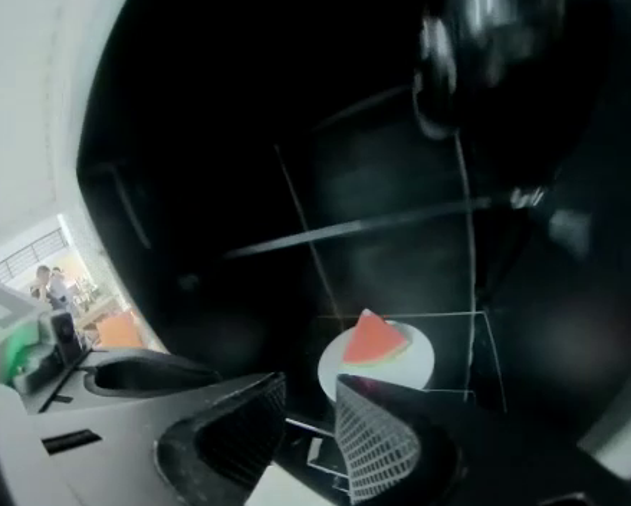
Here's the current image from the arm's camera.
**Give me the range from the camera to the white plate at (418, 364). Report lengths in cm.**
Roughly 23.8 cm.

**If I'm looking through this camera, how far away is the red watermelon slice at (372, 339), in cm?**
I'd say 26.3 cm.

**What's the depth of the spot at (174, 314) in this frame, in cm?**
The depth is 20.8 cm.

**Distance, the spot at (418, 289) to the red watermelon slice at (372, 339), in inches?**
About 5.3 in apart.

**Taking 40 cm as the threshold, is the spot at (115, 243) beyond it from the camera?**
No.

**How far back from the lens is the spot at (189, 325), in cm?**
Looks like 21.9 cm.

